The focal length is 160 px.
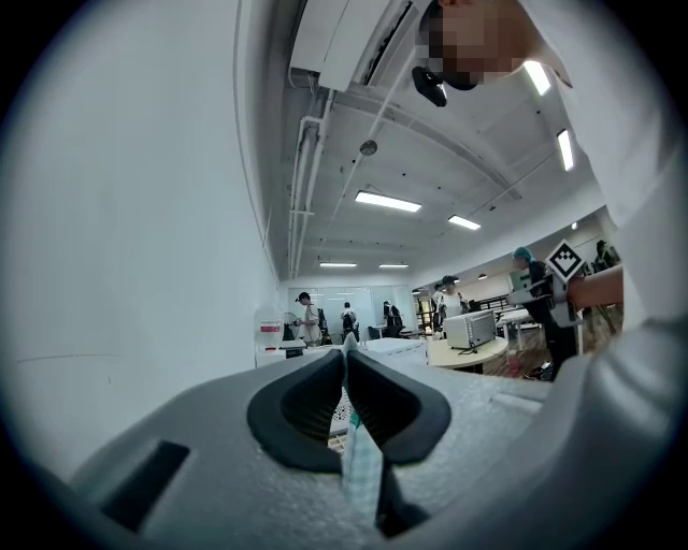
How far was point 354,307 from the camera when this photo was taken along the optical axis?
5.376 m

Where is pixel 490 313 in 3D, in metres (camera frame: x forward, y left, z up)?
(1.156, -1.328, -0.393)

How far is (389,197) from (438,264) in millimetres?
3680

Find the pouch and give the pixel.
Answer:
[360, 473]

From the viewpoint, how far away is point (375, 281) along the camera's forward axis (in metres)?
5.686

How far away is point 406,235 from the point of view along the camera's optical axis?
521.6cm

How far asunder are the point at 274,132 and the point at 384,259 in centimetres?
512.4

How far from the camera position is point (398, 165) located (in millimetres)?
2648

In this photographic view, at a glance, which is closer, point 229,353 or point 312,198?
point 229,353

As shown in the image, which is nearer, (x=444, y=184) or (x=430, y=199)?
(x=444, y=184)

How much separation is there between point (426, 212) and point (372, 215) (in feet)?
4.964

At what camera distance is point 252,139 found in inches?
39.34

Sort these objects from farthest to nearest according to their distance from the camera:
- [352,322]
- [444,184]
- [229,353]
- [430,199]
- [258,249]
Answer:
[352,322], [430,199], [444,184], [258,249], [229,353]

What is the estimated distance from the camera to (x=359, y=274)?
5681mm

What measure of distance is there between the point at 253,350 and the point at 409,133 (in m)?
3.524

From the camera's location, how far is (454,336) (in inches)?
46.81

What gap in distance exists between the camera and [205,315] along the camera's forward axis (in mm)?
547

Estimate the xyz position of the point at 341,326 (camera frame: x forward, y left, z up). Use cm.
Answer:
(518.6, 10.9, -185.1)
